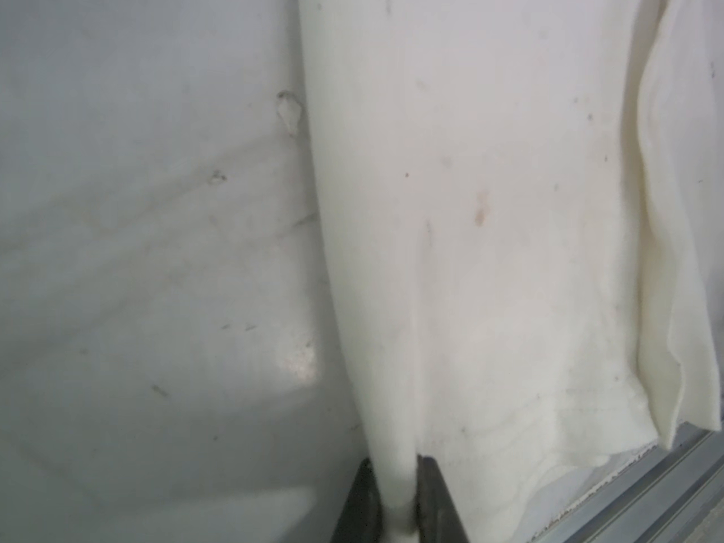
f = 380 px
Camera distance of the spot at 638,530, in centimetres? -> approx. 18.5 centimetres
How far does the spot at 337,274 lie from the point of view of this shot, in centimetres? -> approx. 7.9 centimetres
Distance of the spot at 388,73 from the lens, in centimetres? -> approx. 7.5 centimetres
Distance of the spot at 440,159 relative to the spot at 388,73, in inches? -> approx. 0.8 inches
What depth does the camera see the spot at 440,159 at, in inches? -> approx. 3.3 inches
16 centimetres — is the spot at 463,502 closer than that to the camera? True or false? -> true
